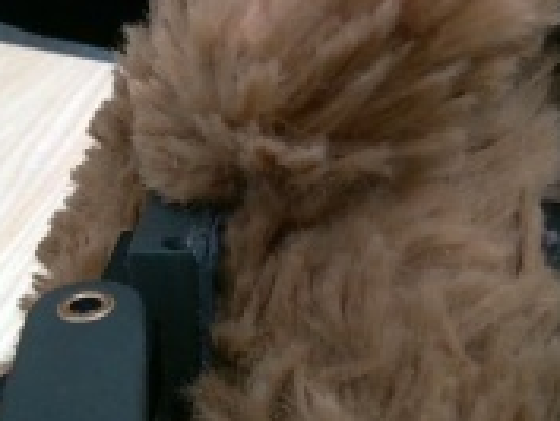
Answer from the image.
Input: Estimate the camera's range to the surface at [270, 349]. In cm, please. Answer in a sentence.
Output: The z-distance from the camera to the surface at [270, 349] is 7.8 cm.
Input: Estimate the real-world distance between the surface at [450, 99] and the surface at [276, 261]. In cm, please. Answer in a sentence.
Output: The straight-line distance between the surface at [450, 99] and the surface at [276, 261] is 2.7 cm.
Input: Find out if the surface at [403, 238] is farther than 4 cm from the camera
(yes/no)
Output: yes
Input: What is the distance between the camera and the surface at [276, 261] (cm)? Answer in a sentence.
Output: Along the camera's viewing axis, the surface at [276, 261] is 7.9 cm out.
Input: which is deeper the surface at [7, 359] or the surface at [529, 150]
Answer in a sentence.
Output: Comparing how far the surface at [7, 359] and the surface at [529, 150] are from the camera, the farther is the surface at [7, 359].
